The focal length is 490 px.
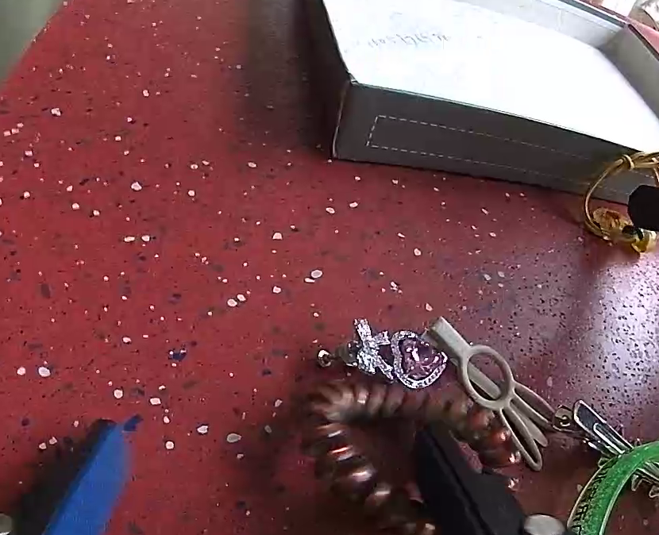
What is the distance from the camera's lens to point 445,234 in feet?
0.576

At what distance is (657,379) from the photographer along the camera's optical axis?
0.159 meters

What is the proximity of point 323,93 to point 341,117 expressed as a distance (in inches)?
1.65

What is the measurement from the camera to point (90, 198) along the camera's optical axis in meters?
0.157

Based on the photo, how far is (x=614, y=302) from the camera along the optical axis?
0.177 metres

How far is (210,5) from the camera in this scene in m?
0.259

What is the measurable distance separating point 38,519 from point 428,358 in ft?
0.353

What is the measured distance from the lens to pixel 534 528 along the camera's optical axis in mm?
72

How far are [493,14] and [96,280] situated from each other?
0.335 metres

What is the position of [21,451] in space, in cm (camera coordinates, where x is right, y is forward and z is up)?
(-8.1, 10.4, -4.8)

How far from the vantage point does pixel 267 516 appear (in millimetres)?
110

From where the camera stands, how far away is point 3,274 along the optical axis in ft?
0.435

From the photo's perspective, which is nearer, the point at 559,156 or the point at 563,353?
the point at 563,353

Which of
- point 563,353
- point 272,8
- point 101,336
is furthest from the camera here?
point 272,8

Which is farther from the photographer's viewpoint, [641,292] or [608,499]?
[641,292]

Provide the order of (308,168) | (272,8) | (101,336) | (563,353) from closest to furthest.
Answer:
(101,336), (563,353), (308,168), (272,8)

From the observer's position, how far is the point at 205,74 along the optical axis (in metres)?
0.212

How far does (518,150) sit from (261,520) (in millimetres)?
162

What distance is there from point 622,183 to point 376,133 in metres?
0.126

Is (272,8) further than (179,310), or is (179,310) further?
(272,8)

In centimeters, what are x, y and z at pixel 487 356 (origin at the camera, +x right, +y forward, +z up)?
(4.9, 14.4, -2.7)

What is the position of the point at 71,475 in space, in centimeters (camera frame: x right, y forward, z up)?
(-4.9, 7.9, -4.0)

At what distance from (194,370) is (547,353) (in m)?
0.115
